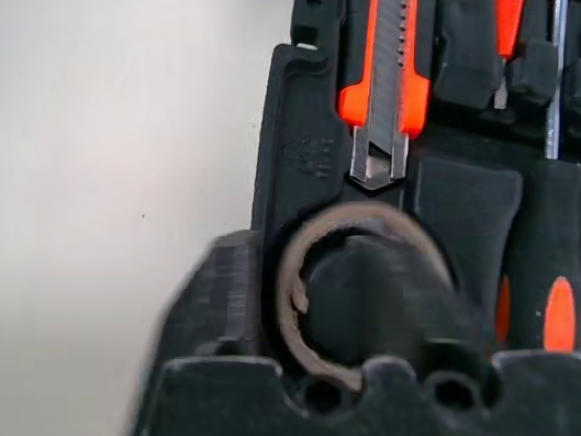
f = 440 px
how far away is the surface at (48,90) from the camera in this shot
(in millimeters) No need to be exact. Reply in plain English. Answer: 156 mm, roughly.
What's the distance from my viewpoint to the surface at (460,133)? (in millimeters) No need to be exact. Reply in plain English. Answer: Roughly 160 mm.
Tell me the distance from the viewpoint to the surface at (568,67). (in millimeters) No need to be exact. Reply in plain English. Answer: Maybe 162 mm.
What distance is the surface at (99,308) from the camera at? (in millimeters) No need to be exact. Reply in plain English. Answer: Maybe 139 mm.
